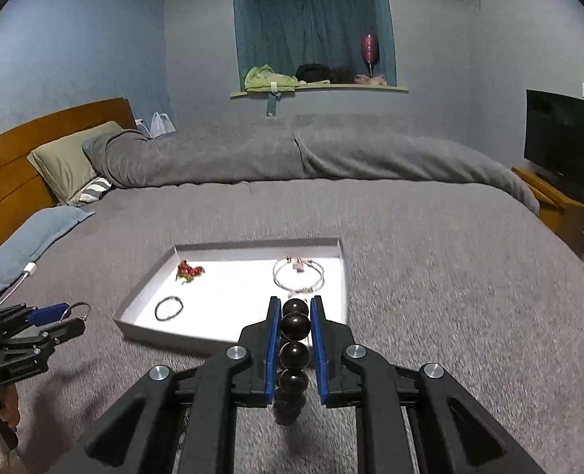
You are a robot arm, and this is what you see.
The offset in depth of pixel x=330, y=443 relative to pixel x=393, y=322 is -4.3 inches.
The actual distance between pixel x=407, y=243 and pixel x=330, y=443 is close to 13.2 inches.
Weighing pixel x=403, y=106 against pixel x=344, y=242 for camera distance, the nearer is pixel x=344, y=242.
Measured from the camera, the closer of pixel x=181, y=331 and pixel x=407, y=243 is pixel x=181, y=331.
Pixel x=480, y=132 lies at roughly 67.7 inches from the camera.
